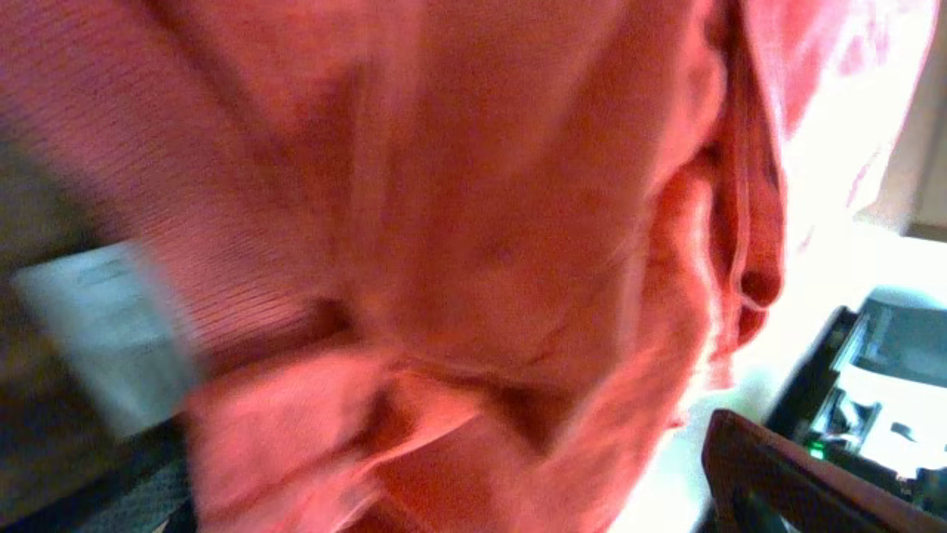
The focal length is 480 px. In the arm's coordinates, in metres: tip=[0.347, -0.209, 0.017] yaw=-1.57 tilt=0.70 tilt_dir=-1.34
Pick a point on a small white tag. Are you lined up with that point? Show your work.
Small white tag: pixel (86, 293)
Spot straight below the gripper: (446, 418)
Error right in the picture ≈ -0.053 m
Error up in the picture ≈ 0.034 m
Picture right, in the arm's axes = (cos(yaw), sin(yaw)) = (cos(-1.57), sin(-1.57)) = (0.001, -1.000)
Picture up, in the arm's axes = (-sin(yaw), cos(yaw)) = (1.000, 0.001)
Move = error right * picture right + error up * picture up = -0.053 * (0.001, -1.000) + 0.034 * (1.000, 0.001) = (0.034, 0.053) m
Target = tip + move = (0.347, -0.209) + (0.034, 0.053) = (0.381, -0.156) m
Distance to move = sqrt(0.034^2 + 0.053^2) = 0.063 m
Lined up (within 0.02 m)? 0.063 >= 0.02, so no
